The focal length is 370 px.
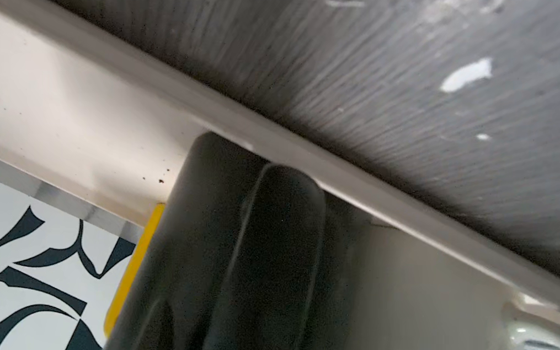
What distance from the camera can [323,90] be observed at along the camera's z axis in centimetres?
10.1

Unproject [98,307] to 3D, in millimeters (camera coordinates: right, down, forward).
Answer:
(-362, 242, 726)

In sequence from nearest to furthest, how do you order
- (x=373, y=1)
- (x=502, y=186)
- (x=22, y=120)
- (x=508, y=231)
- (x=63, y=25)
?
(x=373, y=1) < (x=63, y=25) < (x=502, y=186) < (x=508, y=231) < (x=22, y=120)

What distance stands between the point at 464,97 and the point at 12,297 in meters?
0.825

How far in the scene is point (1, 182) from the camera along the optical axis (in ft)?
2.181

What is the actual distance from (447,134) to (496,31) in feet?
0.116

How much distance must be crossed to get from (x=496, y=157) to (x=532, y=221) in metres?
0.037

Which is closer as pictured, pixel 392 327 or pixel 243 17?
pixel 243 17

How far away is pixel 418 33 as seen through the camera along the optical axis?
0.076 m

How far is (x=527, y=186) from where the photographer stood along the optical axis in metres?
0.114

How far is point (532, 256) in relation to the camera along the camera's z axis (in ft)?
0.503

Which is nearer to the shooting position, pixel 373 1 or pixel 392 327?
pixel 373 1

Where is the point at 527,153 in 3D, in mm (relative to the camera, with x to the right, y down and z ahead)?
(60, -6, 100)

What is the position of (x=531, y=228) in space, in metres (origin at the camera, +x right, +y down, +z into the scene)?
(0.079, 0.015, 0.135)

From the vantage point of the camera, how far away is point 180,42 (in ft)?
0.330

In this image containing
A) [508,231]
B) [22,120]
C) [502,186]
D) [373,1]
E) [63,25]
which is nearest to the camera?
[373,1]

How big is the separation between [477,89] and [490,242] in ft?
0.247

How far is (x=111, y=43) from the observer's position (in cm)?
9.7

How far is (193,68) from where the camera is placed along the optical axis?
110mm

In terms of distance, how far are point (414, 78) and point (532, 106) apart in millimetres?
24

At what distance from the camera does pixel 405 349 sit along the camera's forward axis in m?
0.147

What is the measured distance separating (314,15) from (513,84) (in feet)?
0.140
